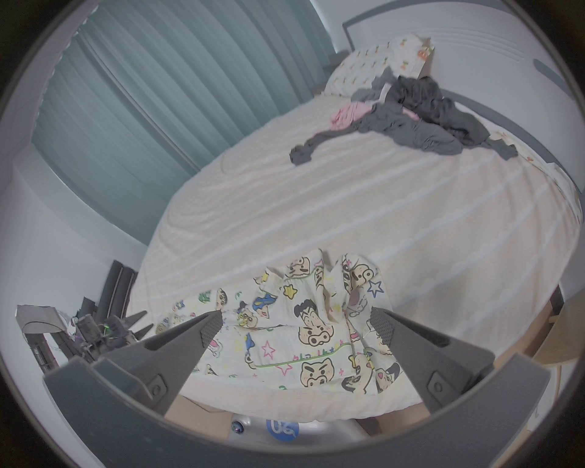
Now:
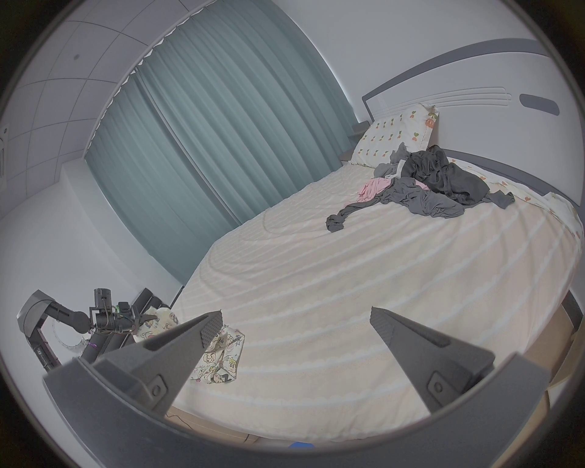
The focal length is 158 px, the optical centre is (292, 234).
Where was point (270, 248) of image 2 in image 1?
[227, 192]
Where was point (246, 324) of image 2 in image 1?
[201, 286]
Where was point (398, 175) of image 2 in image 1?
[381, 101]
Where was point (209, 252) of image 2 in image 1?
[168, 207]
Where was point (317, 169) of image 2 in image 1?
[286, 103]
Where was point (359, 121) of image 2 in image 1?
[337, 50]
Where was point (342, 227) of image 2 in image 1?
[309, 159]
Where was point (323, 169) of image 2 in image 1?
[292, 102]
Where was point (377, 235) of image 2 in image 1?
[354, 168]
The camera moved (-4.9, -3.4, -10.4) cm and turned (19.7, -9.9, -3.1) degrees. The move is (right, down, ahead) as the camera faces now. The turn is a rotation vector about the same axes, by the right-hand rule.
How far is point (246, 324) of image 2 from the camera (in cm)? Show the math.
Same point in image 1: (201, 286)
Lens distortion: too large to triangulate
Depth: about 45.9 cm
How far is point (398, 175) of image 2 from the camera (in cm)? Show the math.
Same point in image 1: (381, 101)
Lens distortion: too large to triangulate
Depth: about 52.8 cm
